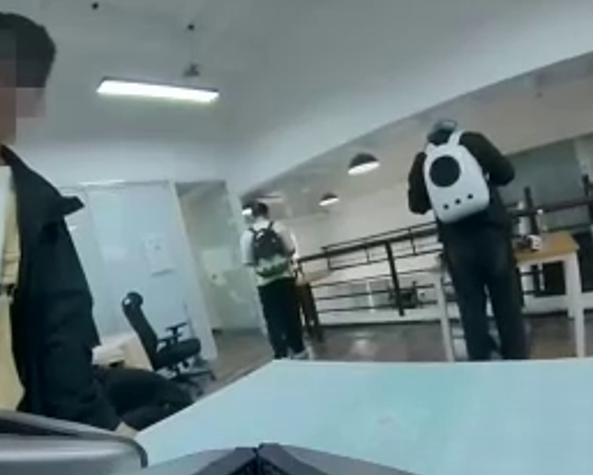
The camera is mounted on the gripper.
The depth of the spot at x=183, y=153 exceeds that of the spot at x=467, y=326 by 2.07m.
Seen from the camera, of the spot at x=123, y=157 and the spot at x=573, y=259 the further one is the spot at x=123, y=157.
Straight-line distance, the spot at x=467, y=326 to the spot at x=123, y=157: 3.53m.
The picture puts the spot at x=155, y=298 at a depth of 3.39m.
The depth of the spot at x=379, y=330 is 3.51m.
